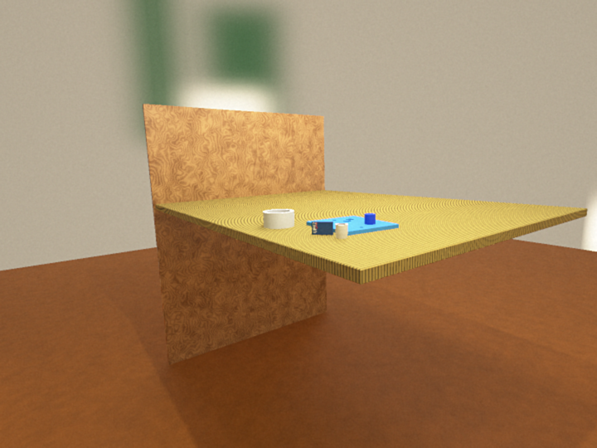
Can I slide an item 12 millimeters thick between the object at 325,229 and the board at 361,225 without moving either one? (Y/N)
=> Y
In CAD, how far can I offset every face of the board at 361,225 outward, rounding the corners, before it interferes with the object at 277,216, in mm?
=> 38 millimeters
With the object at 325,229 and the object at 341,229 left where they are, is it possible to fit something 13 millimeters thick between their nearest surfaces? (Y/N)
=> Y
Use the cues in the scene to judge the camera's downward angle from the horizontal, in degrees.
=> 10 degrees
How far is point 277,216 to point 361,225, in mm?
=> 251 millimeters
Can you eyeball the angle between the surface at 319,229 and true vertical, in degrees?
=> 0 degrees
